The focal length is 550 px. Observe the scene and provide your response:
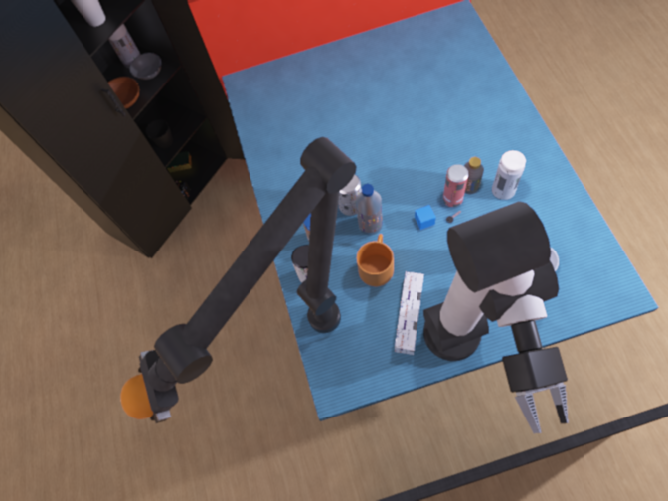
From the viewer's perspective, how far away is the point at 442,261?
142.6 centimetres

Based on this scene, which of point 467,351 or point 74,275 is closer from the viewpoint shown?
point 467,351

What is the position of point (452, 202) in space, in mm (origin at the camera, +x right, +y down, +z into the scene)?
(316, -128, 1464)

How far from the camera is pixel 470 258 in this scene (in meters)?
0.775

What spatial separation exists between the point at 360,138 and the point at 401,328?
0.604m

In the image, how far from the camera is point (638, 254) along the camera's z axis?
2071mm

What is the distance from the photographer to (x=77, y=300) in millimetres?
2227

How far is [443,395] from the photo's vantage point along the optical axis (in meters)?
1.923

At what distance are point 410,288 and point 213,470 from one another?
41.18 inches

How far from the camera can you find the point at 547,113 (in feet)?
7.820

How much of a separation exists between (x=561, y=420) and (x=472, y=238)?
0.378m

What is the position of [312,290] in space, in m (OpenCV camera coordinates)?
(-0.046, 0.087, 1.184)

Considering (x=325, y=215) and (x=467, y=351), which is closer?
(x=325, y=215)

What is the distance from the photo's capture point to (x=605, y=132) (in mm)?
2313

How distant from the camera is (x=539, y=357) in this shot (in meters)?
0.882

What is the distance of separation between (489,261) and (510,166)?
2.183 feet
